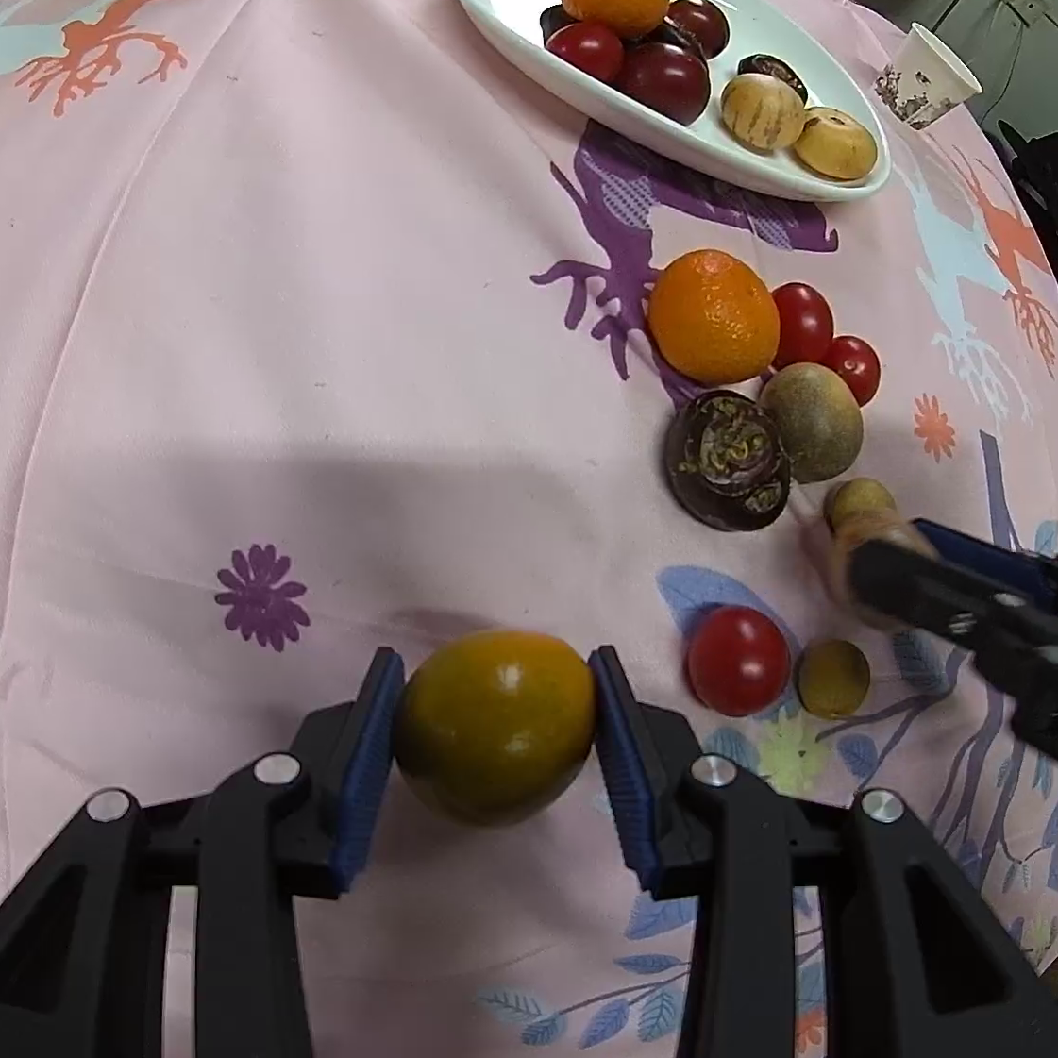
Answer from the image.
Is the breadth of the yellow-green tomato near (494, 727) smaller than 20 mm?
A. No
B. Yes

A.

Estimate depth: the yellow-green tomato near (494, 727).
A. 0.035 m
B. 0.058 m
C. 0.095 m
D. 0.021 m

C.

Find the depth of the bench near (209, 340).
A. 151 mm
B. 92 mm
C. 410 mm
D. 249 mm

A.

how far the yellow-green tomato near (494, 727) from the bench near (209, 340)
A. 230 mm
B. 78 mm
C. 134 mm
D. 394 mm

C.

